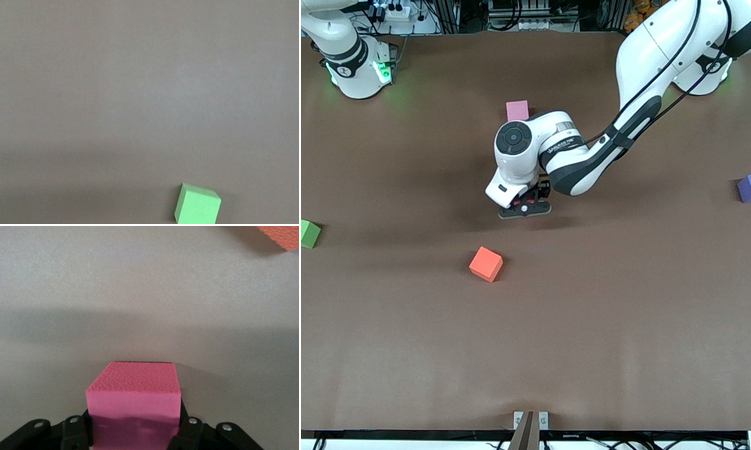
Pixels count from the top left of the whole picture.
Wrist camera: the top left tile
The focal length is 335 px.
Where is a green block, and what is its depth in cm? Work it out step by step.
Position in the image: (197, 208)
Endpoints: (177, 203), (217, 214)
Size in the image = sqrt((217 - 177)**2 + (214 - 203)**2) = 41 px
Physical size ~ 6.9 cm
Distance from the camera = focal length * physical size / size in the image = 335 * 6.9 / 41 = 56.4 cm
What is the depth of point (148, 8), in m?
0.597
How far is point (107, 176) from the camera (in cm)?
60.3
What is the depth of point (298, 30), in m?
0.608
